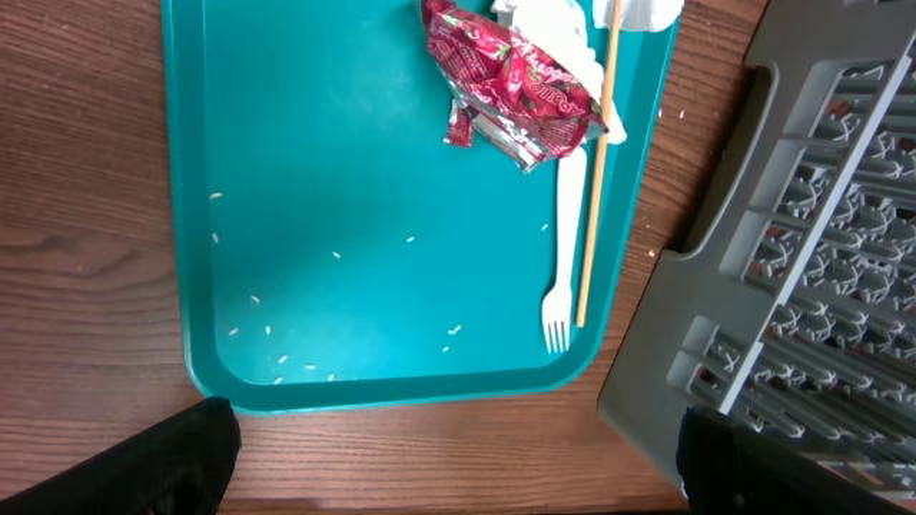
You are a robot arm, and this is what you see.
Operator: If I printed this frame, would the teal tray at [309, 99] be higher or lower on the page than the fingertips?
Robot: higher
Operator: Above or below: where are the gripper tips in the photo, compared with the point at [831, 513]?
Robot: above
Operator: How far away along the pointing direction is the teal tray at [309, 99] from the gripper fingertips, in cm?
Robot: 20.9 centimeters
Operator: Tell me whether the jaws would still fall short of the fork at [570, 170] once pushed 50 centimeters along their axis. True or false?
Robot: false
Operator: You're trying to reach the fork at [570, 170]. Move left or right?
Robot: right
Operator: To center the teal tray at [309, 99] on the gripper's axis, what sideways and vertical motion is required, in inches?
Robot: 3.4 inches to the left, 1.5 inches up
